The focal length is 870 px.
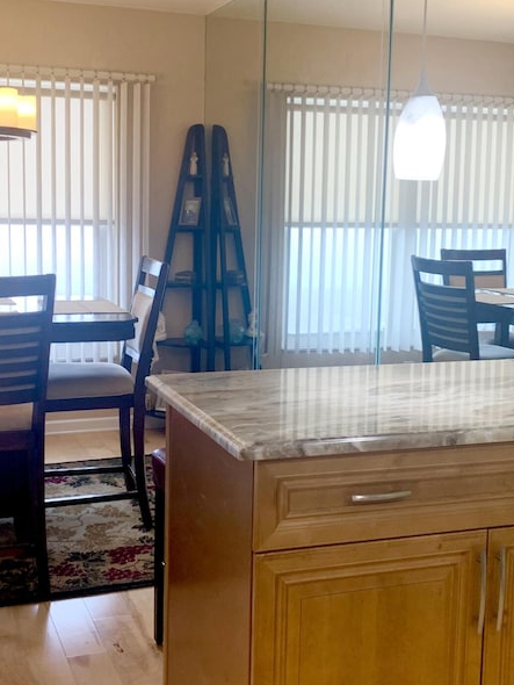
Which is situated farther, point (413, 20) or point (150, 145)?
point (150, 145)

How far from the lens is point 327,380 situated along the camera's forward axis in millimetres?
2356

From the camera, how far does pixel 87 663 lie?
8.41 feet

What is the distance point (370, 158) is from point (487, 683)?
86.4 inches

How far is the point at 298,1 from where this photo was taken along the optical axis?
3929 mm

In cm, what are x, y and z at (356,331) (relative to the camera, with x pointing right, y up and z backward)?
(42, 5, -367)

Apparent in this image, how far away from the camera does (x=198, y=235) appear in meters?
5.14

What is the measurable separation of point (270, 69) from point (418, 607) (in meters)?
3.06

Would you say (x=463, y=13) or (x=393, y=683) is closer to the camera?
(x=393, y=683)

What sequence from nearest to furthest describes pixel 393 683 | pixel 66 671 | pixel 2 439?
pixel 393 683 → pixel 66 671 → pixel 2 439

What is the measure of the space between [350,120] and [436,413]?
6.53 feet

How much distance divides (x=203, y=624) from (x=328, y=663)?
325 mm

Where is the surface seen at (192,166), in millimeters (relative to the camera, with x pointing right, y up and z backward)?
(-382, 1033, -5093)

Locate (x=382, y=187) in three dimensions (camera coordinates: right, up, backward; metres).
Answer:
(0.50, 0.62, -3.46)

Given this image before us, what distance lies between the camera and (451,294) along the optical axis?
3.27 metres

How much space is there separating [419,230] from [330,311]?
2.13 ft

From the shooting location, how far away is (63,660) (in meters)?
2.58

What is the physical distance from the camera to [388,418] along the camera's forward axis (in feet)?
6.28

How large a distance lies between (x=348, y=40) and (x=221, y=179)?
4.94 ft

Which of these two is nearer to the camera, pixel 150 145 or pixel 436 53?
pixel 436 53

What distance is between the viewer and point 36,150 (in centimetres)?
480

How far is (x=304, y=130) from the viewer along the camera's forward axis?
3.99 metres

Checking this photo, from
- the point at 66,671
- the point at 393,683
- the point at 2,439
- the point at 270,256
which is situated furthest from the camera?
the point at 270,256
